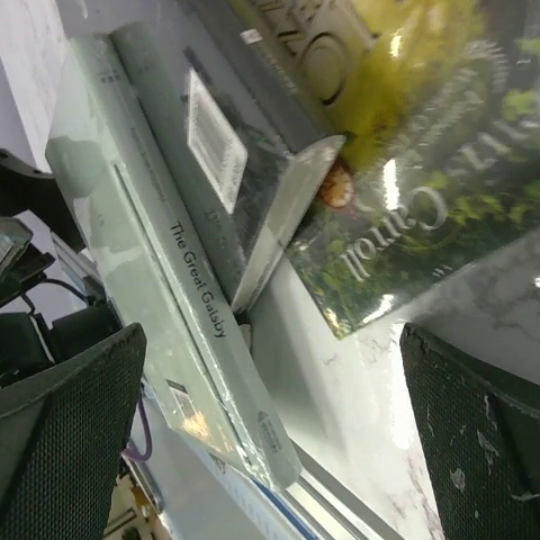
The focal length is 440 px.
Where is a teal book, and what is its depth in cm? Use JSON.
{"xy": [115, 180], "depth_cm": 19.8}
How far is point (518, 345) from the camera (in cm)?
11.9
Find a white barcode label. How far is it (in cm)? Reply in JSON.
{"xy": [217, 149], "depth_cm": 13.6}
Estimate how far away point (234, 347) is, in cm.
19.7
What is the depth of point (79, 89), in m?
0.186
